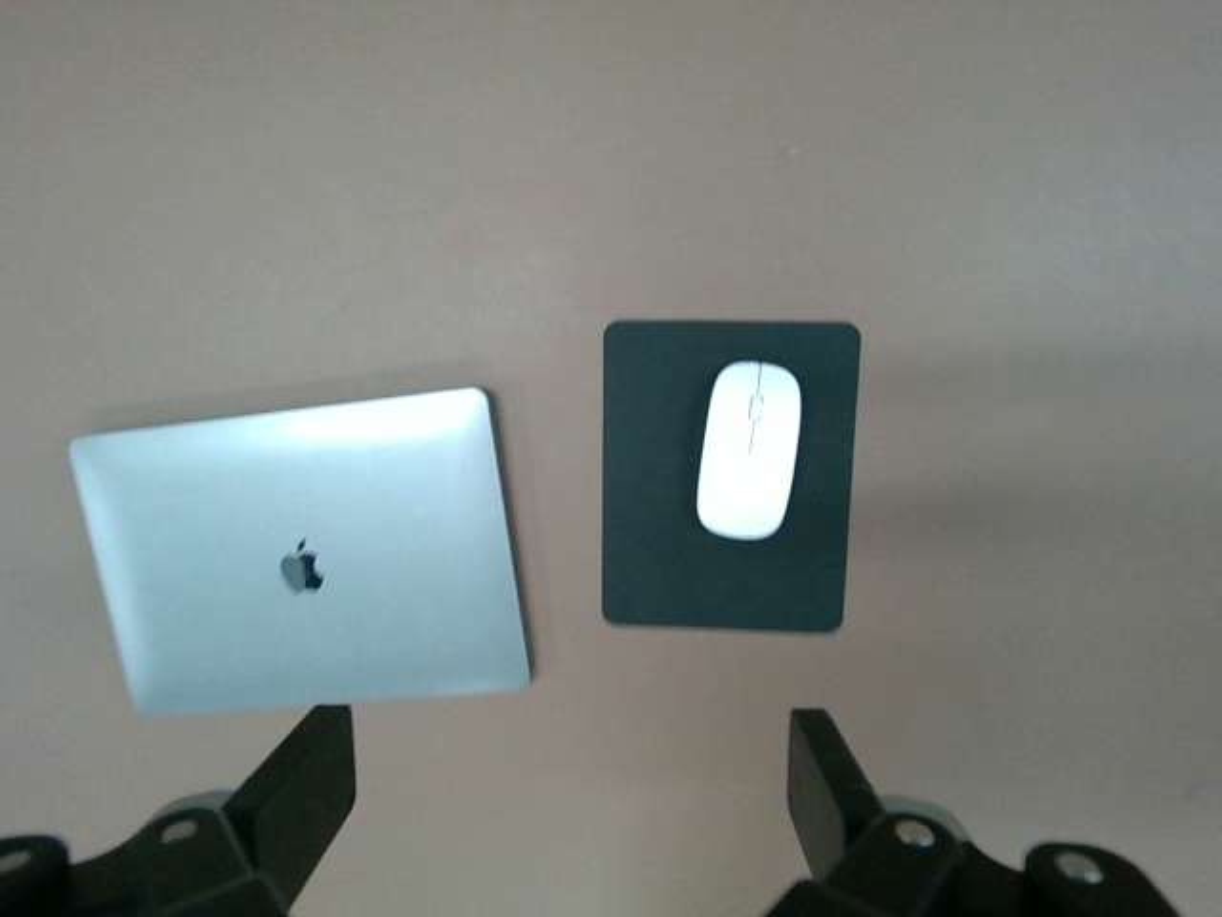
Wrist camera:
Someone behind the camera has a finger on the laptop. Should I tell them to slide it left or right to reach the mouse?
Right
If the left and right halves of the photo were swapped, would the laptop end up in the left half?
No
